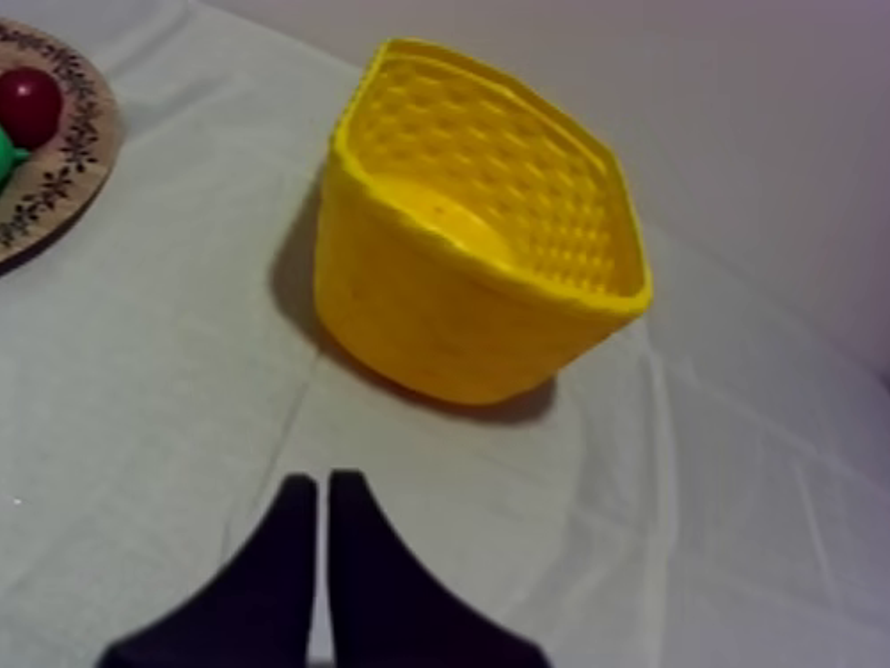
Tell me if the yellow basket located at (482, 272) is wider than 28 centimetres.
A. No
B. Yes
A
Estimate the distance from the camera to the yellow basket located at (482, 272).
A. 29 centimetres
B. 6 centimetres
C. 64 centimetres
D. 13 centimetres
A
